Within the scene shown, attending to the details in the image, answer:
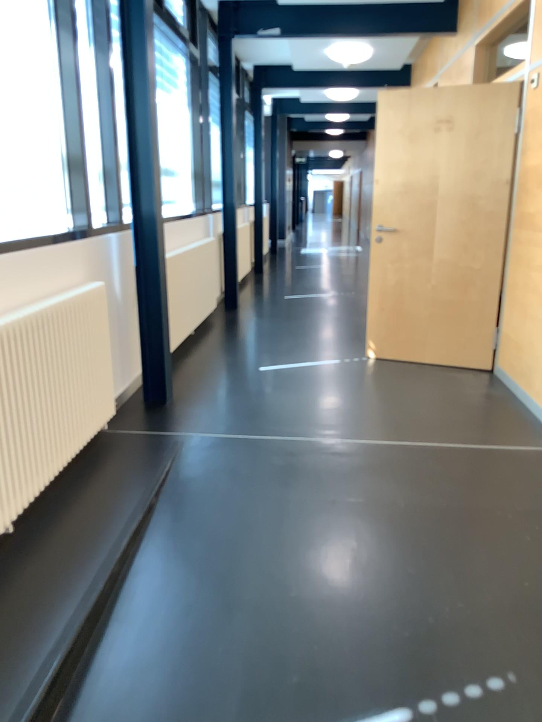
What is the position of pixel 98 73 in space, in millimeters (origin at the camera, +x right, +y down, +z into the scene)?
(-1034, -1693, 3566)

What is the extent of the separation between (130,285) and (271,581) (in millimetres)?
2169

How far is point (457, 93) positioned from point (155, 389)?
2925mm

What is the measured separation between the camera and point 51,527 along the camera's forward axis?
2.35m

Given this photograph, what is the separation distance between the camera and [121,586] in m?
2.15

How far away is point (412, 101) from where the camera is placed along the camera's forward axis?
4.26m

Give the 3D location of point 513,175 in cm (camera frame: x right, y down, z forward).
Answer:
(169, -123, 408)

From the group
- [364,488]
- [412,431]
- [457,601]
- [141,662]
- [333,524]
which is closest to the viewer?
[141,662]

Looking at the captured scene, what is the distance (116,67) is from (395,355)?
287cm

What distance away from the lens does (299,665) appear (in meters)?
1.83

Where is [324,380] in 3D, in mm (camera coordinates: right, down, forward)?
(391, 198, 4207)

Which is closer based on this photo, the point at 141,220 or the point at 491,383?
the point at 141,220

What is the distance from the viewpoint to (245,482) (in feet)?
9.28

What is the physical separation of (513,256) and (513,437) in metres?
1.43

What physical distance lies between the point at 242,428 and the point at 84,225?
149 centimetres

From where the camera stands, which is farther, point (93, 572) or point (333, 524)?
point (333, 524)

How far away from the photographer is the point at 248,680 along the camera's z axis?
1783 millimetres

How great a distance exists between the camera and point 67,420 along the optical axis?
265cm

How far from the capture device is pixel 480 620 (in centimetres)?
200

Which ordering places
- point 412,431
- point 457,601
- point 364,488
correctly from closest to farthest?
1. point 457,601
2. point 364,488
3. point 412,431

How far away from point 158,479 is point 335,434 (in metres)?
1.05

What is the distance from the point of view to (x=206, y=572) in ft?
7.29

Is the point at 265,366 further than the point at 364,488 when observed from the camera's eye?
Yes
